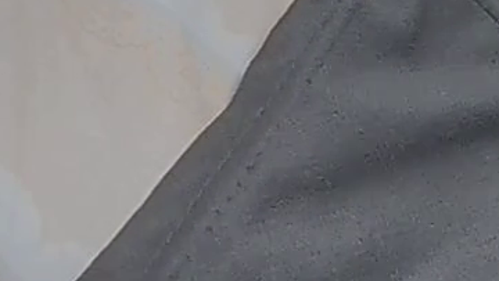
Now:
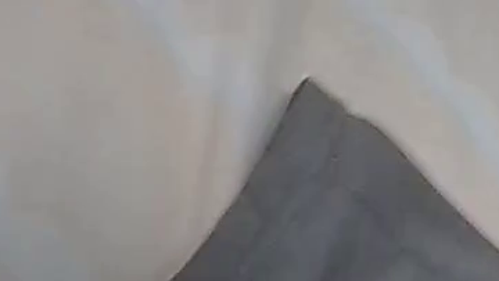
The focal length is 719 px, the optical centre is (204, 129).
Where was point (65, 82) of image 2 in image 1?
out of view
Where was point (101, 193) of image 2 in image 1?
out of view
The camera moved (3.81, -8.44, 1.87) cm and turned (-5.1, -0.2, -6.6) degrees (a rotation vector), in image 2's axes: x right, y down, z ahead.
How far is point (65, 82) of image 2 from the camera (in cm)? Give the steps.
Same point in image 1: out of view, so can't triangulate
Estimated depth ≈ 19.0 cm
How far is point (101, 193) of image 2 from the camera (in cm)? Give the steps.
Same point in image 1: out of view, so can't triangulate
Estimated depth ≈ 18.4 cm
